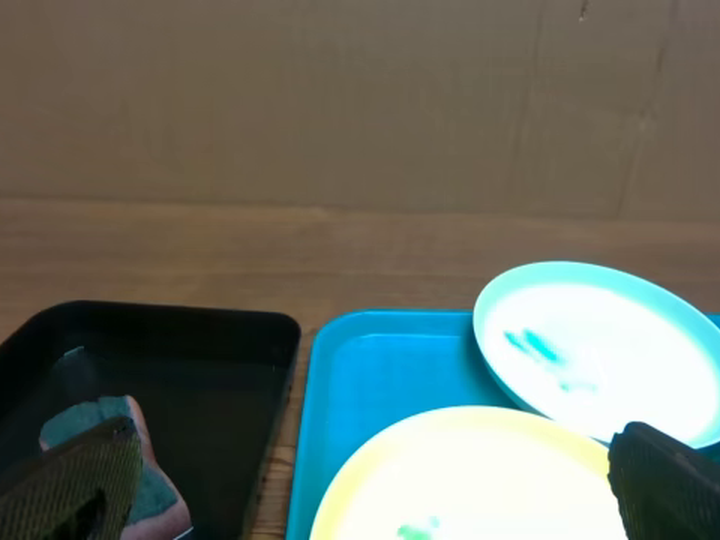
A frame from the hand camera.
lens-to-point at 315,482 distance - 27.6 centimeters.
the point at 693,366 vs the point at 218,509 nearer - The point at 218,509.
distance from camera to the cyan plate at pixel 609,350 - 36.8 centimeters.
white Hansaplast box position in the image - Not visible.
